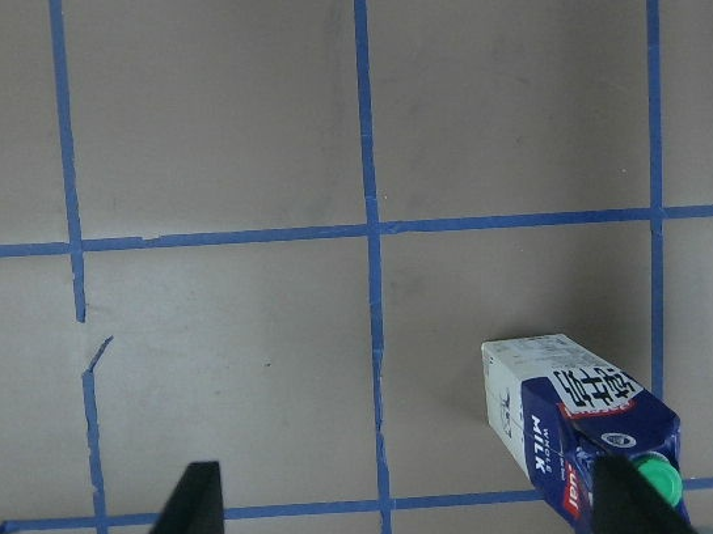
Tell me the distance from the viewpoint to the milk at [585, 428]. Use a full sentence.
The camera sees the milk at [585, 428] at a depth of 0.353 meters.
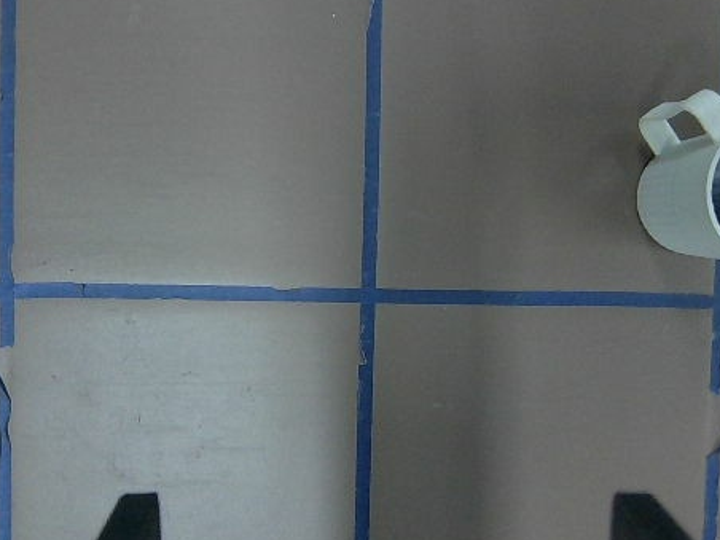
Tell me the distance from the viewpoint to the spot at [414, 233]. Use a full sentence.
The camera sees the spot at [414, 233] at a depth of 0.498 meters.
